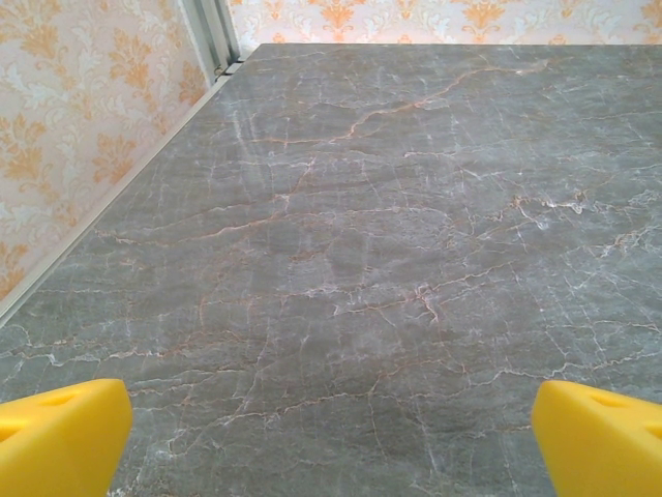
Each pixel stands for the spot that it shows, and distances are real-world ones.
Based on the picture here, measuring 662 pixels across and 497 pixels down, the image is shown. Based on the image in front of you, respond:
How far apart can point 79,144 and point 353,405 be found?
31.8 centimetres

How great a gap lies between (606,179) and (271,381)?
8.94 inches

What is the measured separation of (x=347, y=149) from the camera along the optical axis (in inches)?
11.64

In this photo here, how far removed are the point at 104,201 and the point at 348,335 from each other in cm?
20.7

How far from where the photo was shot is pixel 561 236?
219 mm

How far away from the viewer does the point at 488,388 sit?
0.560 feet

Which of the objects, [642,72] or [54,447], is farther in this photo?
[642,72]

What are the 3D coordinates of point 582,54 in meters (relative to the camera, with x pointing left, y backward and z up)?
(-0.220, -0.345, 0.167)

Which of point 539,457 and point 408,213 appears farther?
point 408,213

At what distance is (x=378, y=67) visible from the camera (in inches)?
14.74

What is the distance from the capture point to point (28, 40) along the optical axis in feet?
0.96

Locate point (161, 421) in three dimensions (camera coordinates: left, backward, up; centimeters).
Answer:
(7.3, -17.9, -7.6)

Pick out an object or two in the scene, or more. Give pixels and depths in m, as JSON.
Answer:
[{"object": "metal frame rail", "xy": [212, 31], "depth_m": 0.449}]

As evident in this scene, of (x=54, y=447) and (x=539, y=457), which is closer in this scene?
(x=54, y=447)

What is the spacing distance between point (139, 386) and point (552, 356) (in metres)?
0.19

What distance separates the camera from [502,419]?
0.532 feet

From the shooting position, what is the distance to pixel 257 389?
18.3 centimetres

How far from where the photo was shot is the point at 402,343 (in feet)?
0.62
